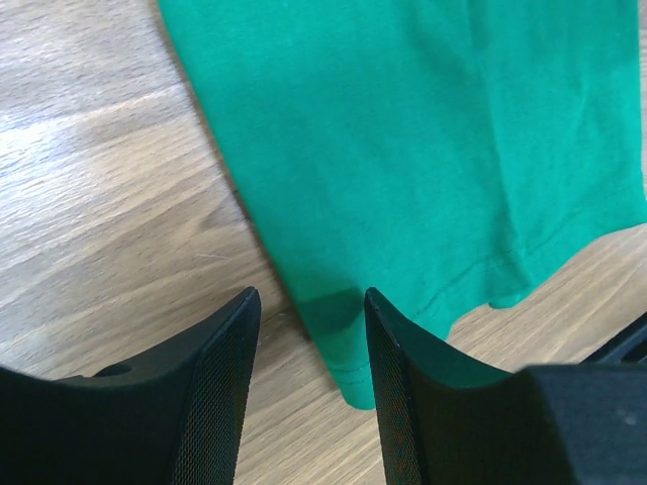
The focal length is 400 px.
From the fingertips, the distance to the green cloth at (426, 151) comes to 7.7 cm.
